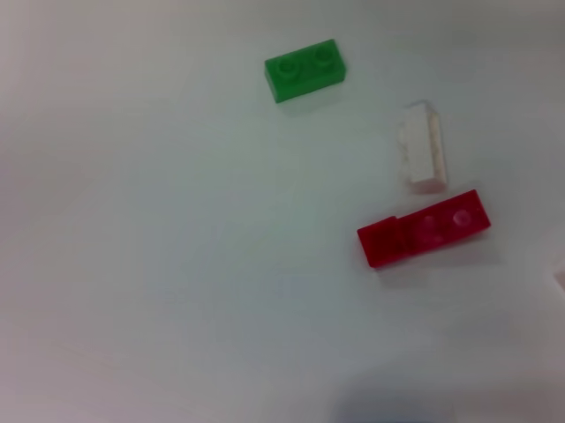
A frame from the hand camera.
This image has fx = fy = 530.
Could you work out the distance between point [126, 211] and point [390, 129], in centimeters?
11.3 cm
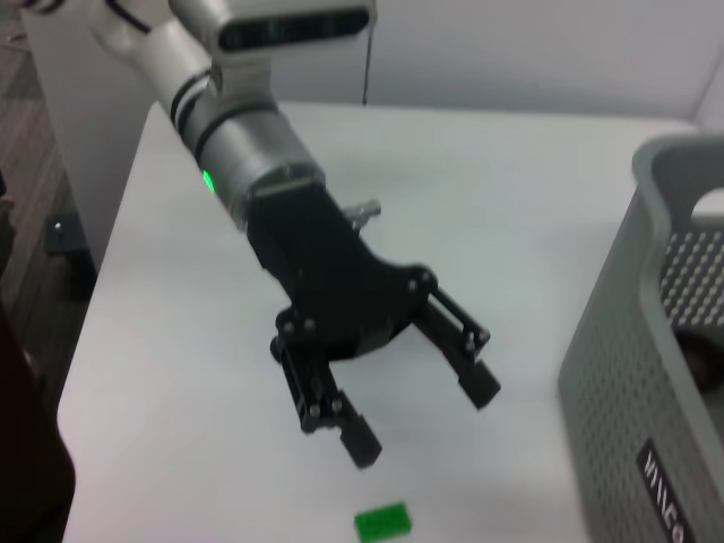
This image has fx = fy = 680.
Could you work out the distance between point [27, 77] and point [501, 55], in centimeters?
168.3 cm
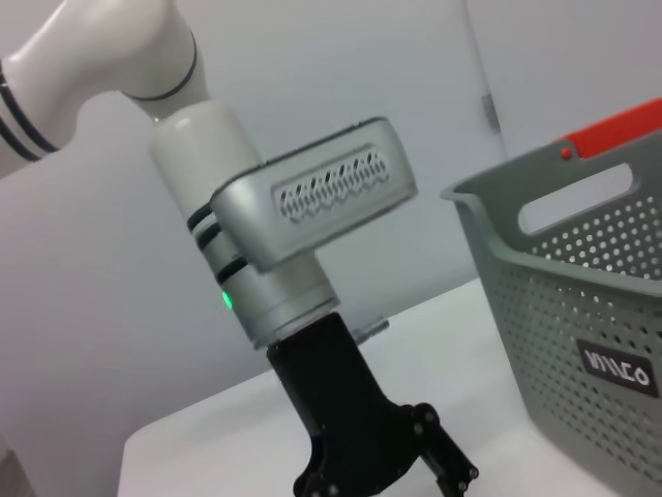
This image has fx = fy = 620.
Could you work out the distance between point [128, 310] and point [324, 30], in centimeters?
43.1 cm
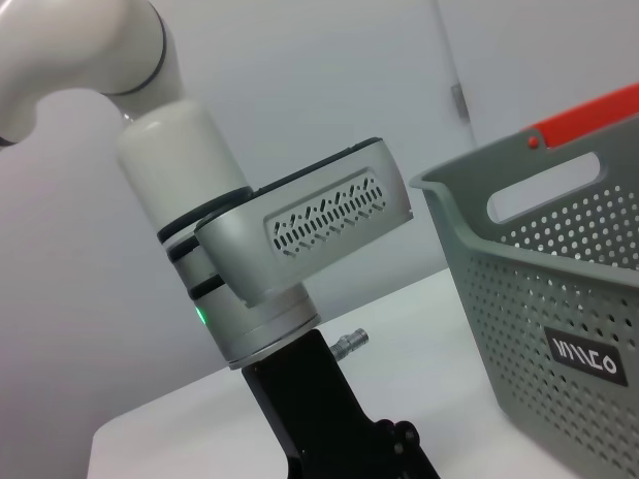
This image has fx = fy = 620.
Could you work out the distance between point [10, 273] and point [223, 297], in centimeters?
55.1 cm
